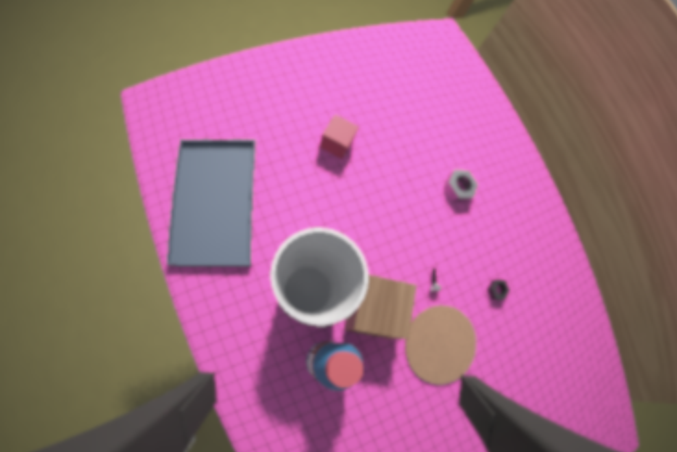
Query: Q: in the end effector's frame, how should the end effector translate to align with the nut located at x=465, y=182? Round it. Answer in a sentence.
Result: Go 17 cm to the right and 13 cm up.
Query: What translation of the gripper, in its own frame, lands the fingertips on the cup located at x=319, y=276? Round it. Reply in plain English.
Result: 2 cm to the left, 1 cm up and 27 cm forward in the gripper frame.
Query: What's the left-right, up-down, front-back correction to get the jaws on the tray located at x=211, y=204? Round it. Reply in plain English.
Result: Should be 15 cm to the left, 9 cm up and 27 cm forward.
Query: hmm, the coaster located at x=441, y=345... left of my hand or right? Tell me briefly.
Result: Right, I think.
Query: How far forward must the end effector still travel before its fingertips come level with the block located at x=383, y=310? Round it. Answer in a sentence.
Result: That'd be 22 cm.
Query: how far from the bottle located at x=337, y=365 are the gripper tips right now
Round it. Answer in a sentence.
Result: It's 16 cm.
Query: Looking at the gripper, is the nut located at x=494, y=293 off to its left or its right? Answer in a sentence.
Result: I'd say right.
